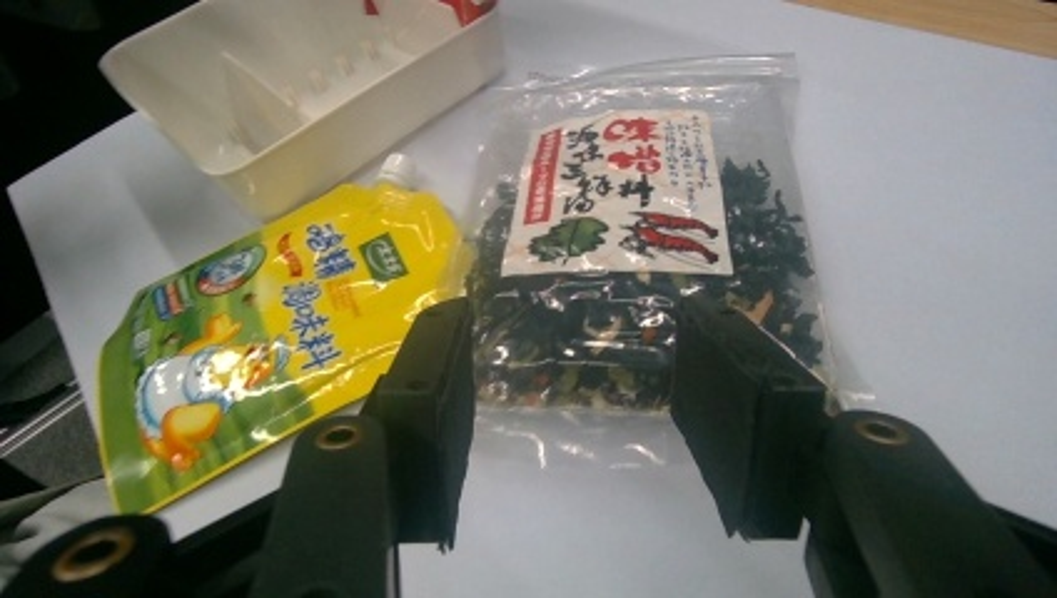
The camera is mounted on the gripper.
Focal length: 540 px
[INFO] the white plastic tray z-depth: 13.2 inches
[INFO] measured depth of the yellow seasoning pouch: 10.8 inches
